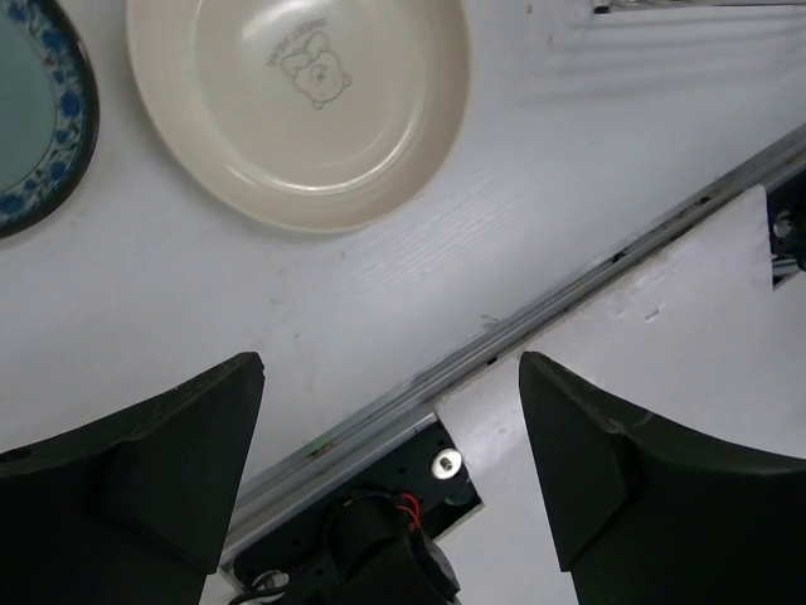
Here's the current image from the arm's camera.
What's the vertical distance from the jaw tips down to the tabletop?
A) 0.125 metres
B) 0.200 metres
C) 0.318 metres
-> B) 0.200 metres
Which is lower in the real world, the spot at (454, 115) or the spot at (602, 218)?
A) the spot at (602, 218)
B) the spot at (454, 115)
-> A) the spot at (602, 218)
